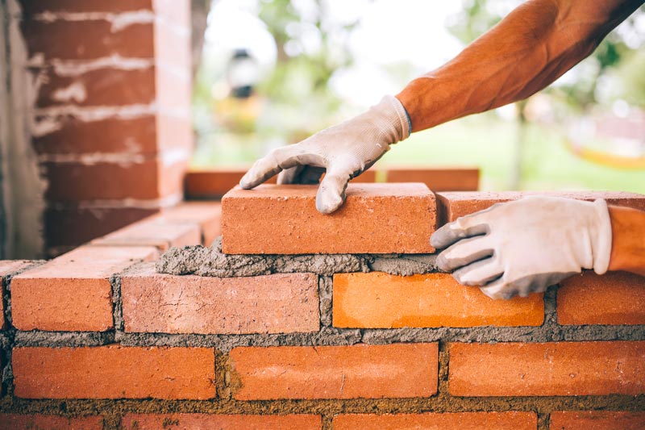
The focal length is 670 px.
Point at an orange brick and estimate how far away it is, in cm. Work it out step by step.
Pixel: (328, 231)
Edge pixels: (222, 222), (434, 219)
Size in the image = sqrt((434 - 222)**2 + (222 - 219)**2) = 212 px
Actual size ~ 24.5 cm
Depth = focal length * actual size / size in the image = 670 * 24.5 / 212 = 77.4 cm
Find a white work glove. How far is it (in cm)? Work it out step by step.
Pixel: (526, 244)
Edge pixels: (437, 259), (609, 231)
Size in the image = sqrt((609 - 437)**2 + (259 - 231)**2) = 174 px
Actual size ~ 19.1 cm
Depth = focal length * actual size / size in the image = 670 * 19.1 / 174 = 73.5 cm
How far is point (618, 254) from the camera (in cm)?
73.9
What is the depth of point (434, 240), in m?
0.773
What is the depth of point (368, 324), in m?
0.803
